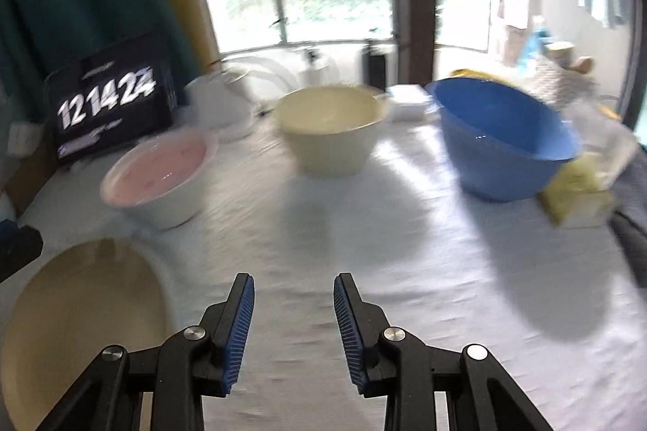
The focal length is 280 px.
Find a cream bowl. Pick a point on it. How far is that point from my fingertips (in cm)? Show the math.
Where the fingertips would meet: at (295, 284), depth ≈ 12.9 cm
Cream bowl: at (326, 139), depth ≈ 23.0 cm
Ahead = object depth − fingertip depth = 23.0 − 12.9 = 10.1 cm
Right of the fingertips ≈ 2.6 cm
Down from the fingertips ≈ -9.2 cm
Straight-line distance = √(ahead² + right² + down²) = √(10.1² + 2.6² + (-9.2)²) = 13.9 cm
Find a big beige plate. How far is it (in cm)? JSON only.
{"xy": [97, 296], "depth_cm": 19.4}
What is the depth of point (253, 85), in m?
0.424
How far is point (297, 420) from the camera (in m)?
0.130
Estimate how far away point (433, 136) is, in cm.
31.7
